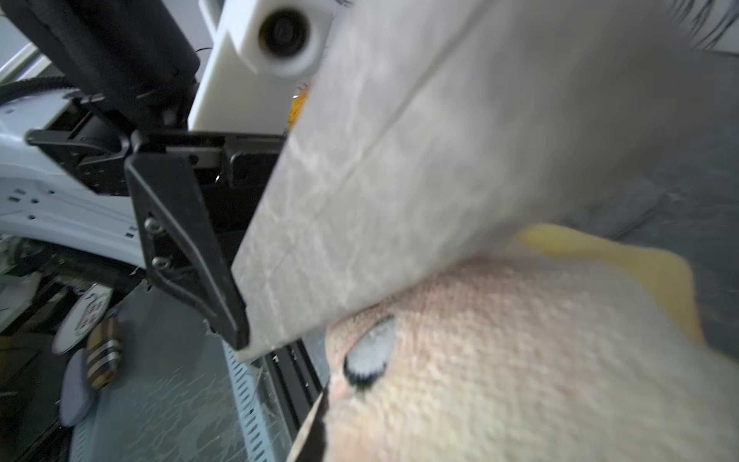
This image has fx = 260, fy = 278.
At what distance from the camera does the point at (x=89, y=325) appear?
Answer:
0.678 meters
I'm checking: the point at (x=214, y=34) further than 0.2 meters from the camera? (yes/no)
Answer:
no
distance from camera to the point at (x=161, y=404)?
Answer:
0.471 meters
The point at (x=378, y=324) closer than the point at (x=109, y=282)? (yes/no)
Answer:
yes
